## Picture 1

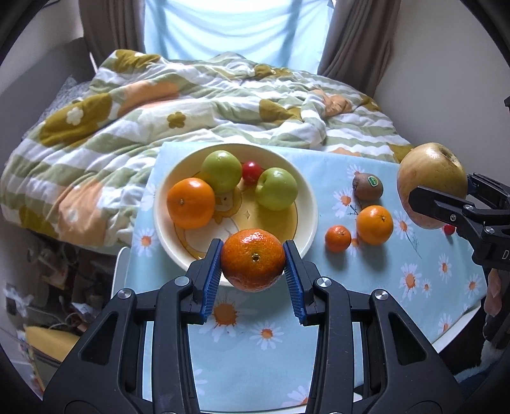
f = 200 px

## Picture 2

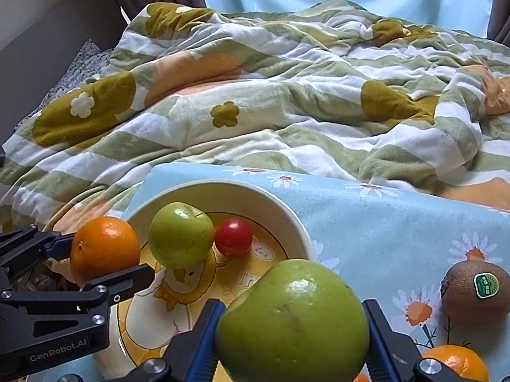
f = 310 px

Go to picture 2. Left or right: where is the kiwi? right
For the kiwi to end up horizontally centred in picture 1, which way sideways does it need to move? left
